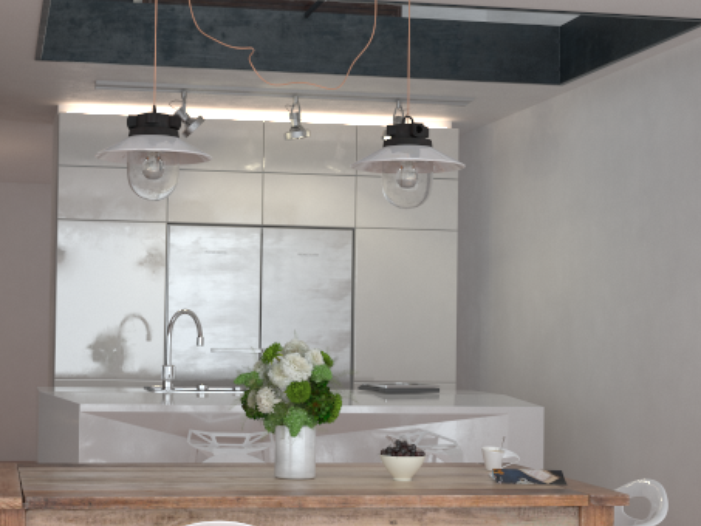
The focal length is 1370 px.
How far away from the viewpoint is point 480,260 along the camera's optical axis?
8721 millimetres

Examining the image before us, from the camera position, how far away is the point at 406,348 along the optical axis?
8.25m

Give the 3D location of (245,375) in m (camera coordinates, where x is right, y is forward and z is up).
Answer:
(-0.33, 4.31, -0.35)

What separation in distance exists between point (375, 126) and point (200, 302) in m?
1.49

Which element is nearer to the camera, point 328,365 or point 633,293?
point 328,365

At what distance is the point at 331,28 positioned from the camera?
22.8ft

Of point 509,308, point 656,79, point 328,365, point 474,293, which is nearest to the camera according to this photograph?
point 328,365

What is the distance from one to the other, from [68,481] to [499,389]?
460 cm

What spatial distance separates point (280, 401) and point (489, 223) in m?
4.51

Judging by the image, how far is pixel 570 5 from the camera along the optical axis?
5545 millimetres

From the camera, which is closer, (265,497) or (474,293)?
(265,497)

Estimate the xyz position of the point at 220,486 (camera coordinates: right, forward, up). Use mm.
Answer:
(-388, 4064, -667)

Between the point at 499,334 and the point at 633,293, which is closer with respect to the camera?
the point at 633,293

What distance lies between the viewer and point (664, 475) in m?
6.32

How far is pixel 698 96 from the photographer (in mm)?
6133

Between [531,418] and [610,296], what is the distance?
88cm

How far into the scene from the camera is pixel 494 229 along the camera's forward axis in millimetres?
8492

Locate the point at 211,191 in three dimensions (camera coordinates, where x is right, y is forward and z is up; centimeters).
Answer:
(-82, 799, 42)

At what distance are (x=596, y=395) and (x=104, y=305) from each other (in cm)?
279

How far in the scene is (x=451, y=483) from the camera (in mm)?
4313

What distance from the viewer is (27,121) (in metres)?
8.57

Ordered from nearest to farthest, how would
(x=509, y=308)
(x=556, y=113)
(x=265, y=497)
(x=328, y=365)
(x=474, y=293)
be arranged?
(x=265, y=497), (x=328, y=365), (x=556, y=113), (x=509, y=308), (x=474, y=293)

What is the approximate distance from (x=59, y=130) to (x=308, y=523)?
4.41m
